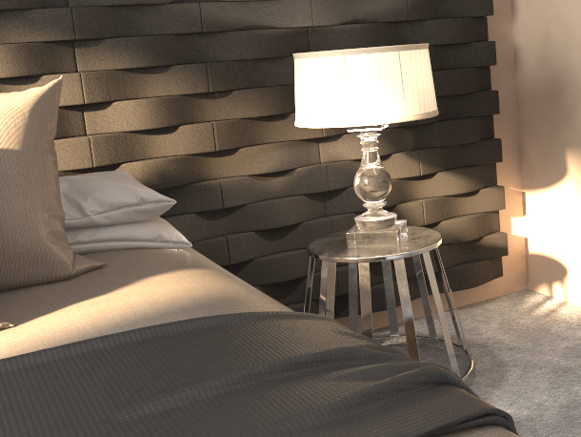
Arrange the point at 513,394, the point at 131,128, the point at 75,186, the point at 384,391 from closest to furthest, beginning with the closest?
the point at 384,391
the point at 75,186
the point at 513,394
the point at 131,128

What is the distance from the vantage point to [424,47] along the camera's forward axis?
8.35 feet

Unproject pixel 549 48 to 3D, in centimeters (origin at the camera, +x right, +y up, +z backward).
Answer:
(103, 68, -322)

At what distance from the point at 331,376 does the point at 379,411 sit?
140 mm

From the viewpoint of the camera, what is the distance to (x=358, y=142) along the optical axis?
10.2ft

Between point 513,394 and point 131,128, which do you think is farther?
point 131,128

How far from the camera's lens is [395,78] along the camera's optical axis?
2464 millimetres

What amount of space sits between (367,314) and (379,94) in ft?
2.20

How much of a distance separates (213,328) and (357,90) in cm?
114

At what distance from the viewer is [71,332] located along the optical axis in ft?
5.41

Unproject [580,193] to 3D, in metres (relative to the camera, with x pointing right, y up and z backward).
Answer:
(1.14, 0.10, -3.19)

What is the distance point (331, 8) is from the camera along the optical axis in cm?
301

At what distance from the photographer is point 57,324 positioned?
171 cm

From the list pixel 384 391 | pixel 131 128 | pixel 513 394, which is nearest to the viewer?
pixel 384 391

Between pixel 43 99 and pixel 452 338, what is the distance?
1.72 meters

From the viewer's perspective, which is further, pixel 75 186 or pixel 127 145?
pixel 127 145

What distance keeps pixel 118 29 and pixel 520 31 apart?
1.62 metres

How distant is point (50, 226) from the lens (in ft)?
6.75

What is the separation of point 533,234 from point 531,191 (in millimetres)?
189

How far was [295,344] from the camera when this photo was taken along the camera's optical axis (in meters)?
1.44

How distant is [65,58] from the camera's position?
107 inches

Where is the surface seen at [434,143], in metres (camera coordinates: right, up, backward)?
(0.57, 0.30, -3.27)
